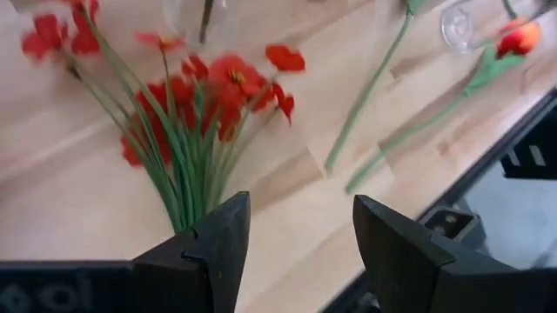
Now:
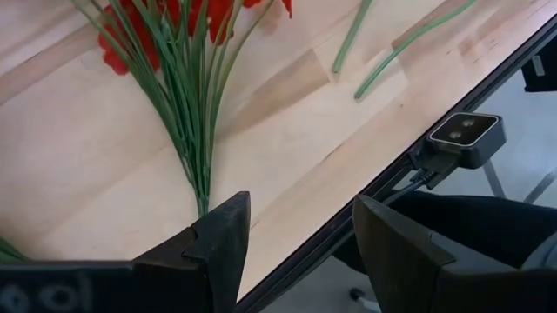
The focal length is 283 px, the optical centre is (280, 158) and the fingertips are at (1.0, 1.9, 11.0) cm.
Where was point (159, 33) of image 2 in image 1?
[175, 136]
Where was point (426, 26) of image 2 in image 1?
[409, 130]
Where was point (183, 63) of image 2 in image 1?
[192, 160]
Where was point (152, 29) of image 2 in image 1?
[169, 132]
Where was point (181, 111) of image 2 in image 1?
[185, 202]
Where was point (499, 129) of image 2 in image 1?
[479, 226]
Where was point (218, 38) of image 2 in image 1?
[226, 137]
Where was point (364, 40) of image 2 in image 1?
[353, 141]
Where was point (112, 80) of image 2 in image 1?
[127, 173]
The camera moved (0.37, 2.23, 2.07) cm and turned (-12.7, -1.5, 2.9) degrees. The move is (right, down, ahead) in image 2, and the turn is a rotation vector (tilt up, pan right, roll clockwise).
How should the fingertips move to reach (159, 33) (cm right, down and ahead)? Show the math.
Match in image 1: (175, 136)
Lens distortion: small
With the camera's turn undone = (175, 136) rotated by (12.7, 1.5, -2.9) degrees = (177, 77)
Shift in y = 77 − 33 = 44 px
Pixels from centre = 77 − 158 = -81 px
Depth = (focal length × move down − pixels from centre × move ahead) / shift = (283 × 2.23 − (-81) × 2.07) / 44 = (631.09 − (-167.67)) / 44 = 798.76 / 44 = 18.2 cm
Right of the camera ≈ -7.8 cm
Down from the camera ≈ -8.2 cm
Offset = (right, down, depth) − fingertips = (-7.8, -8.2, 18.2) − (1.0, 1.9, 11.0) = (-8.8, -10.1, 7.2) cm
Between the fingers? no
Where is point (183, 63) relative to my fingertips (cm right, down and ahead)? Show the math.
Match in image 1: (192, 160)
Lens distortion: small
With the camera's turn undone = (192, 160) rotated by (12.7, 1.5, -2.9) degrees = (197, 101)
Shift in y = 101 − 63 = 38 px
Pixels from centre = 101 − 158 = -57 px
Depth = (focal length × move down − pixels from centre × move ahead) / shift = (283 × 2.23 − (-57) × 2.07) / 38 = (631.09 − (-117.99)) / 38 = 749.08 / 38 = 19.7 cm
Right of the camera = (x − centre x) × depth / focal length = (183 − 280) × 19.7 / 283 = -6.8 cm
Down from the camera = (y − centre y) × depth / focal length = (63 − 158) × 19.7 / 283 = -6.6 cm
Offset = (right, down, depth) − fingertips = (-6.8, -6.6, 19.7) − (1.0, 1.9, 11.0) = (-7.8, -8.5, 8.7) cm
Between the fingers? no
